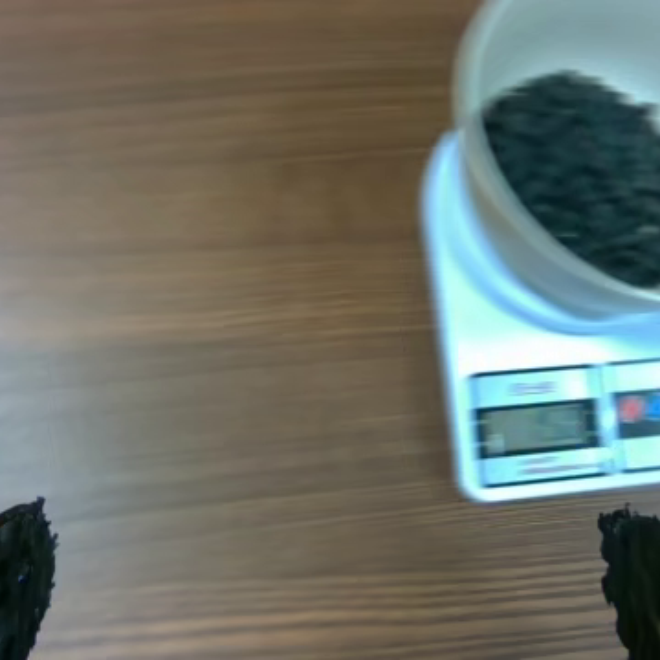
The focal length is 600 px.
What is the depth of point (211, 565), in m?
0.280
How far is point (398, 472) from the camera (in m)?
0.299
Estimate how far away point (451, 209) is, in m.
0.298
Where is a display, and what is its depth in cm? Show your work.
Position in the image: (527, 429)
Edges: (481, 433), (592, 423)
Apparent size = sqrt((592 - 481)^2 + (433 - 423)^2) = 111 px
True size: about 5.7 cm
Distance = focal length * true size / apparent size = 600 * 5.7 / 111 = 30.8 cm
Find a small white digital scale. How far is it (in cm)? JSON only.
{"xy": [594, 404], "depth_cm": 29.6}
